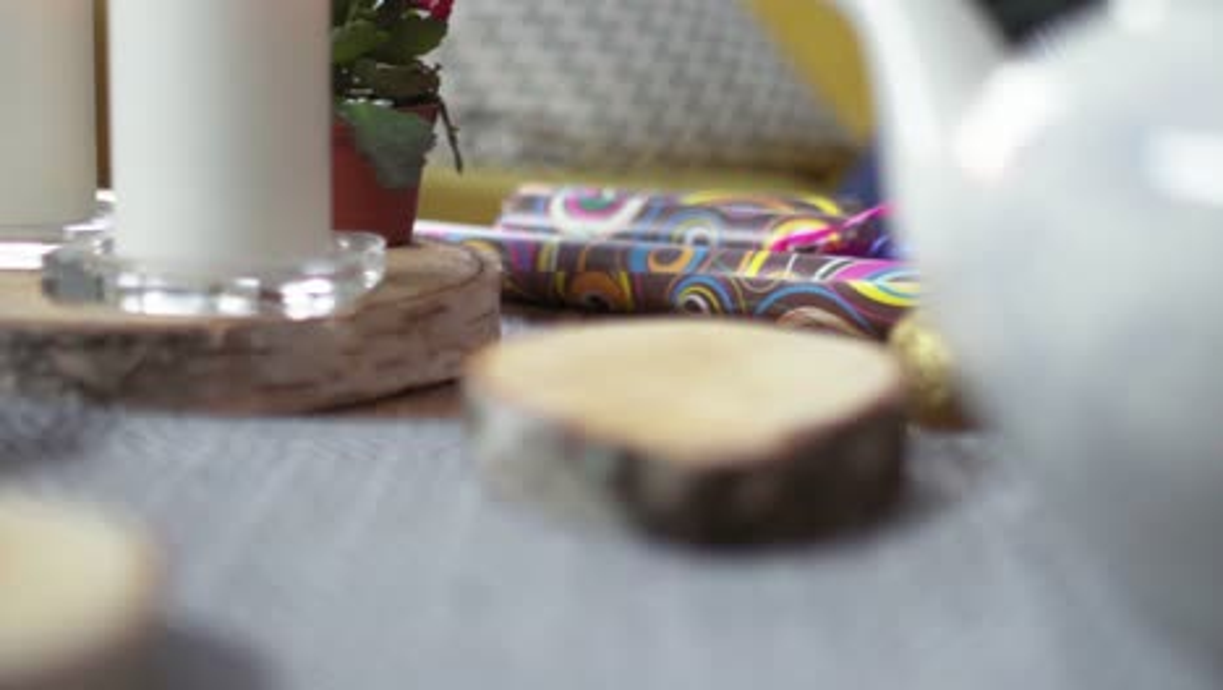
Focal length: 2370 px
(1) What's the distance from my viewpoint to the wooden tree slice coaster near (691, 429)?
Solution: Approx. 56.3 cm
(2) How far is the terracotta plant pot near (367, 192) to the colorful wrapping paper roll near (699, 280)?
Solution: Approx. 14.0 cm
